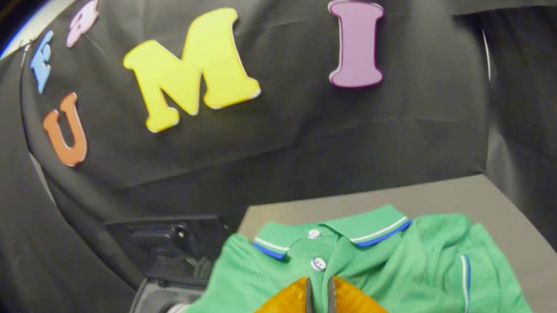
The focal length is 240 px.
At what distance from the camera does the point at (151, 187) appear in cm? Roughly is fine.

Approx. 76 centimeters.

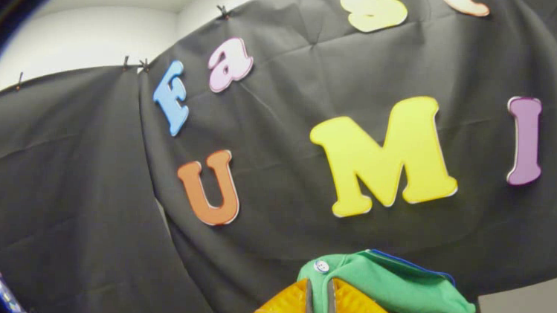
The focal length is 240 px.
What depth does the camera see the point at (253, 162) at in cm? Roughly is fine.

Approx. 79 centimeters.

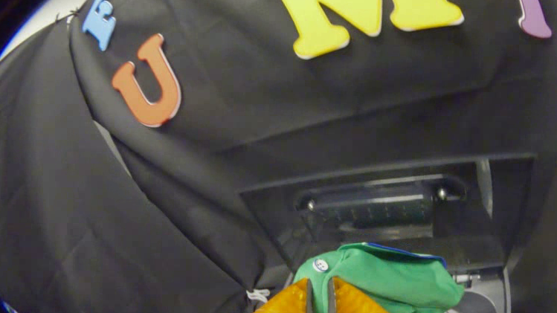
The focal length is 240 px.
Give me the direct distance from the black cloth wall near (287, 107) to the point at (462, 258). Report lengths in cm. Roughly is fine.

Approx. 50 centimeters.

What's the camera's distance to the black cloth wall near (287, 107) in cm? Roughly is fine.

Approx. 56 centimeters.

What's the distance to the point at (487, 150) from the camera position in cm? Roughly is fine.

Approx. 44 centimeters.

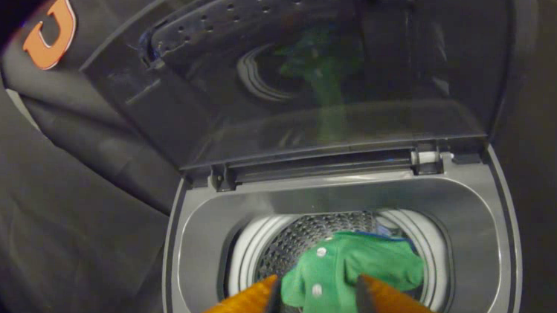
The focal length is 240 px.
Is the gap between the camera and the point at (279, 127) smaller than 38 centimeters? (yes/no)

Yes.

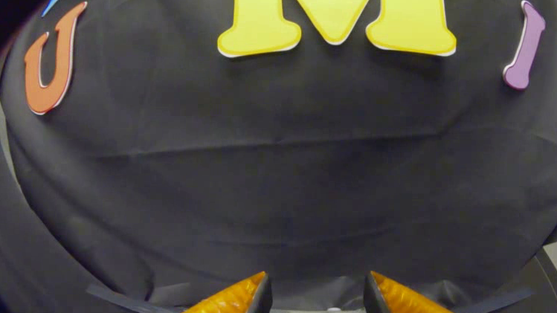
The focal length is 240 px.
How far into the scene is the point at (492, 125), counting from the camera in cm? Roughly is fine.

Approx. 34 centimeters.

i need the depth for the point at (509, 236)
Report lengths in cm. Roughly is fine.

Approx. 35 centimeters.

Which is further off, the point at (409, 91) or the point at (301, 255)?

The point at (301, 255).

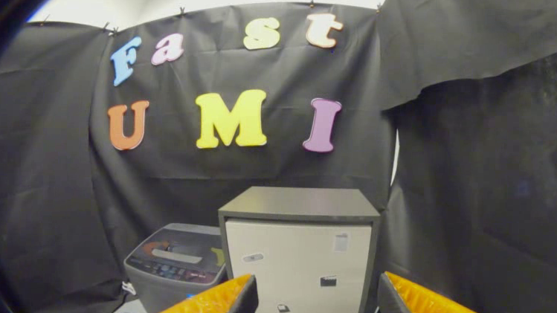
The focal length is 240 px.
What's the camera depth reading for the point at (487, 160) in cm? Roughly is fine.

Approx. 46 centimeters.

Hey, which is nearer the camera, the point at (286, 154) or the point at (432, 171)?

The point at (432, 171).

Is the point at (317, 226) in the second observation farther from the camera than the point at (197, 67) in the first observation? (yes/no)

Yes.

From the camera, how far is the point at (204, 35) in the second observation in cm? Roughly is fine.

Approx. 91 centimeters.

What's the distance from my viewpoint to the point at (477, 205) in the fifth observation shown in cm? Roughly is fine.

Approx. 43 centimeters.

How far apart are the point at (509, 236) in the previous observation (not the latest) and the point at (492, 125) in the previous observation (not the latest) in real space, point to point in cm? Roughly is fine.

Approx. 33 centimeters.

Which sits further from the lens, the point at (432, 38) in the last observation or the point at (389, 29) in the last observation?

The point at (389, 29) in the last observation.

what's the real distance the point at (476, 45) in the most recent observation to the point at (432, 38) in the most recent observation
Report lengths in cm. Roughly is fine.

Approx. 21 centimeters.

